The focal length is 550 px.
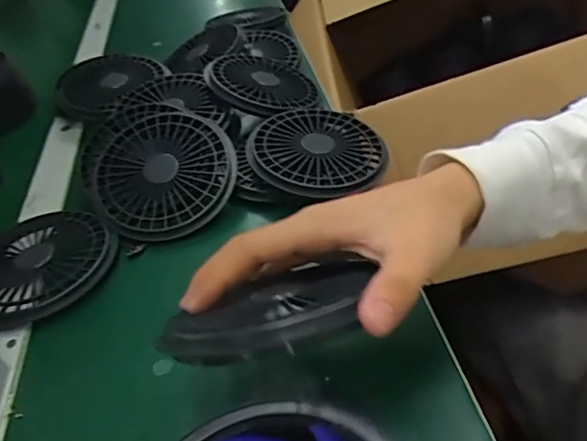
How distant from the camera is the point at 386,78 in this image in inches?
42.35

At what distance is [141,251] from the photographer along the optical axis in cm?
48.0

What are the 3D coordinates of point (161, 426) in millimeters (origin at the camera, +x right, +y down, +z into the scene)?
(-114, 178, 475)

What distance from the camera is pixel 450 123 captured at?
664mm

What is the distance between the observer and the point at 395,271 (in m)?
0.256

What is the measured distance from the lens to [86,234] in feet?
1.603

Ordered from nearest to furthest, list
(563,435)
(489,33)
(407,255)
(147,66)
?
(407,255), (563,435), (147,66), (489,33)

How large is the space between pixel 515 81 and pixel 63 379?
563 mm

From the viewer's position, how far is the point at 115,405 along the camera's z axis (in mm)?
462

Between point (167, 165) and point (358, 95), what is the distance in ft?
2.132

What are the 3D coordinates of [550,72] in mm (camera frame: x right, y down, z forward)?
(298, -171, 631)

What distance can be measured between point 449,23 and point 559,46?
0.447 m

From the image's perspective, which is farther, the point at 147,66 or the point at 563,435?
the point at 147,66

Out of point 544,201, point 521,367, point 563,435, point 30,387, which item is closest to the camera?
point 544,201

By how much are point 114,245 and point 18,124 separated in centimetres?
36.3

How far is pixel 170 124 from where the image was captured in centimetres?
53.3

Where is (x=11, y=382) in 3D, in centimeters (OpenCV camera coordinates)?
(-20.1, 11.5, 39.3)

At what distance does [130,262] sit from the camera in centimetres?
47.2

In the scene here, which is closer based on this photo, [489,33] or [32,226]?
[32,226]

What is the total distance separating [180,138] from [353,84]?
595mm

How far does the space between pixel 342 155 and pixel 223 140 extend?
0.114 meters

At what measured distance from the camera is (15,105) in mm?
732

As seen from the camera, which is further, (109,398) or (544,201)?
(109,398)
